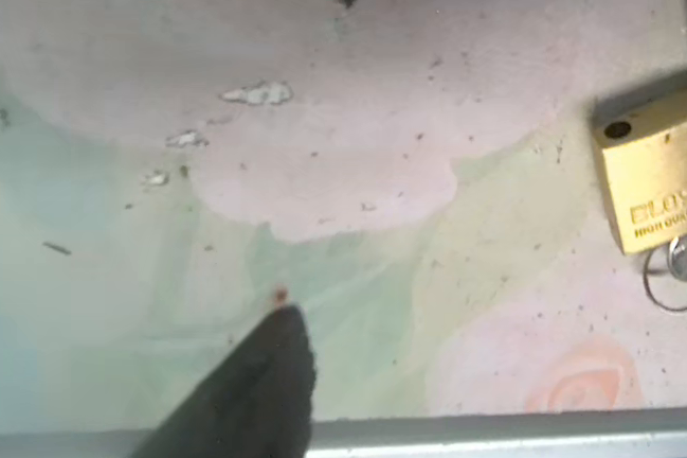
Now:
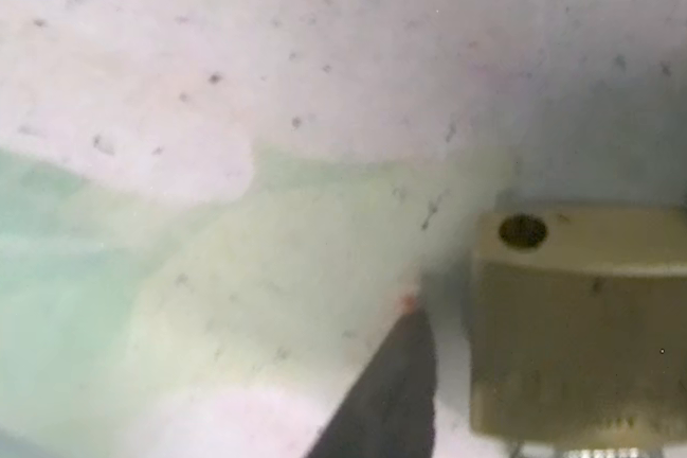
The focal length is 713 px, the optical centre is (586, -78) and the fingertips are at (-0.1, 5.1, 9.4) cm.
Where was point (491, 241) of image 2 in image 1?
[604, 141]
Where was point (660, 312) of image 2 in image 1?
out of view
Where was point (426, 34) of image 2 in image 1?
[524, 56]
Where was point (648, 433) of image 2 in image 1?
out of view
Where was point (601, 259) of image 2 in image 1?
[662, 125]
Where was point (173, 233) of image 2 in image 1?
[422, 238]
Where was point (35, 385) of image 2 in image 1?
[366, 376]
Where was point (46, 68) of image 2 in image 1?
[324, 178]
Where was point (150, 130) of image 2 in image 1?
[392, 185]
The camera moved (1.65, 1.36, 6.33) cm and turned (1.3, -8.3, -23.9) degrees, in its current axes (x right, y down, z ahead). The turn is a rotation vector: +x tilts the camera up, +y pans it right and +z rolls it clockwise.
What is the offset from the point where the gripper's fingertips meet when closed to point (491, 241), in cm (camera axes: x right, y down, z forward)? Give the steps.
In image 1: (604, 141)
Lens distortion: small, but non-square pixels can throw off triangulation
Estimated depth ~ 8.2 cm
Right of the camera ~ -1.1 cm
Down from the camera ~ 3.4 cm
Offset = (right, down, depth) - fingertips = (-1.1, 3.4, 8.2) - (-0.1, 5.1, 9.4) = (-1.0, -1.7, -1.2) cm
Between the fingers? no
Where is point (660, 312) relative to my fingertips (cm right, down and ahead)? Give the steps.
In image 1: out of view, so can't triangulate
Estimated depth ~ 8.3 cm
Right of the camera ~ 0.9 cm
Down from the camera ~ 4.2 cm
Offset = (right, down, depth) - fingertips = (0.9, 4.2, 8.3) - (-0.1, 5.1, 9.4) = (1.0, -0.9, -1.1) cm
Between the fingers? maybe
